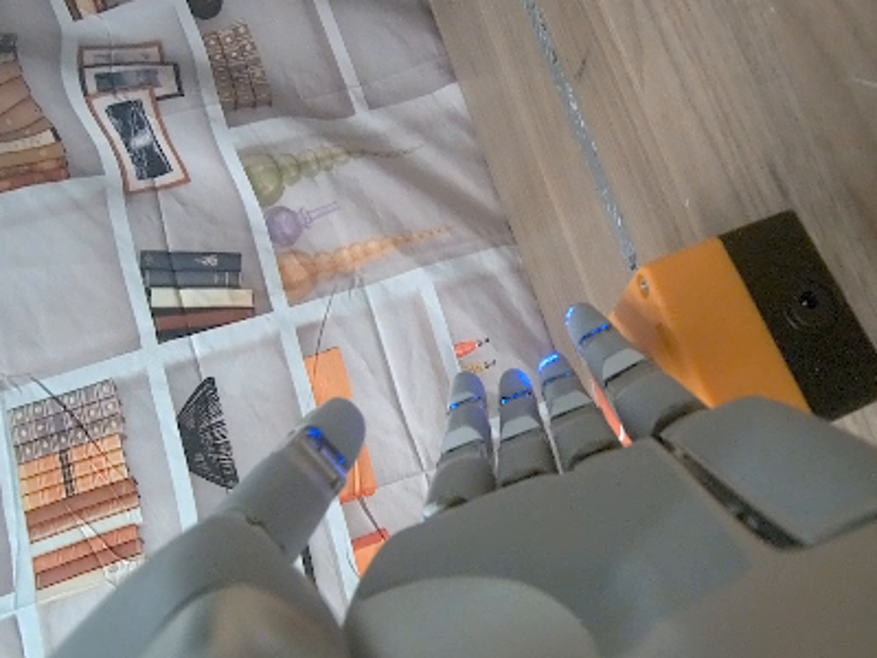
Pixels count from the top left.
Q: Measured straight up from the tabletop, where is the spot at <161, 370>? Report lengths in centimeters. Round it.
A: roughly 41 centimeters
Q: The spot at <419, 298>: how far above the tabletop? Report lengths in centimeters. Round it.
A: roughly 13 centimeters
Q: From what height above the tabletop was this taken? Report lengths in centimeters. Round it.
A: roughly 14 centimeters
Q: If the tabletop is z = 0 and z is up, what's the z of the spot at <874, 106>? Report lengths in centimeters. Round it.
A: roughly 0 centimeters
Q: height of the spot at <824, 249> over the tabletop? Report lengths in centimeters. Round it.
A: roughly 0 centimeters
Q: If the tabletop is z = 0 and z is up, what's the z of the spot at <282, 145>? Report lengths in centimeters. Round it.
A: roughly 22 centimeters
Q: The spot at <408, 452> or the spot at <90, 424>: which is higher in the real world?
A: the spot at <90, 424>
